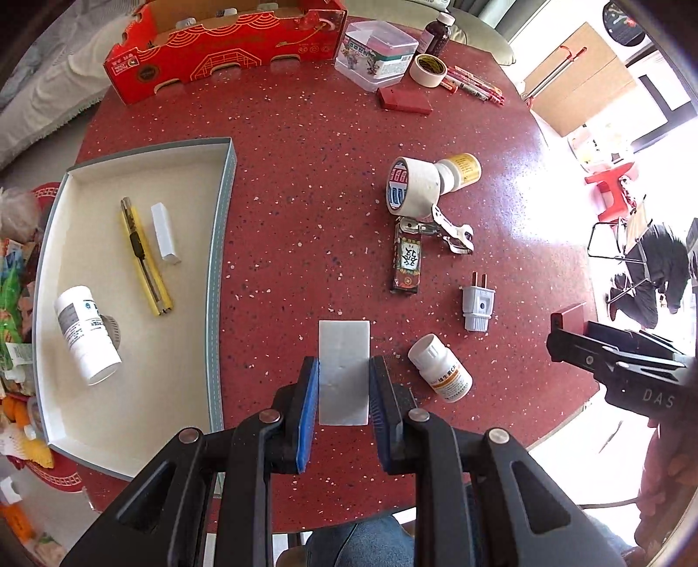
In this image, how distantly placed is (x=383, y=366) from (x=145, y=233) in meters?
0.224

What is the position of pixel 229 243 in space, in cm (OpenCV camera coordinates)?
(-9.4, -4.5, 20.7)

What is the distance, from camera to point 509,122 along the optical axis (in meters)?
0.315

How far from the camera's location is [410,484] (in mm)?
209

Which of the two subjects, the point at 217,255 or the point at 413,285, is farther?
the point at 413,285

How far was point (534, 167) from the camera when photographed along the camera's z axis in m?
0.308

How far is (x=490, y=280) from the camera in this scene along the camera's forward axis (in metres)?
0.255

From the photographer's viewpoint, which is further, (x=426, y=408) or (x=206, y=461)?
(x=426, y=408)

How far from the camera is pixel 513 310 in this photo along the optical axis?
0.845 ft

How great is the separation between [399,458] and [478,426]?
0.226 metres

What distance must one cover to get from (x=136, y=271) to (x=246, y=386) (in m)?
0.138

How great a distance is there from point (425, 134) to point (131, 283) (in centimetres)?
34.6

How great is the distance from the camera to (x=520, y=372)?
250 millimetres

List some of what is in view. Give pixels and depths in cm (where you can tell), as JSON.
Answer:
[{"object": "yellow utility knife", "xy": [144, 257], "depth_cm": 17.6}, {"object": "grey-rimmed white tray", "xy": [220, 244], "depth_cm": 19.1}, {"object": "small white block", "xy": [165, 233], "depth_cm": 17.0}, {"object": "flat white rectangular block", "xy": [344, 370], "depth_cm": 11.9}, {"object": "orange-labelled white bottle", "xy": [441, 368], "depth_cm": 19.7}, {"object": "white pill bottle", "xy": [86, 333]}]

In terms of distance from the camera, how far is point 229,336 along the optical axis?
198 mm

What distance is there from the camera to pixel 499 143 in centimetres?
29.6

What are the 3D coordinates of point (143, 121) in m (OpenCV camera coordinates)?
(-0.236, -0.209, 0.199)

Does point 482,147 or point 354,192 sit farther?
point 482,147
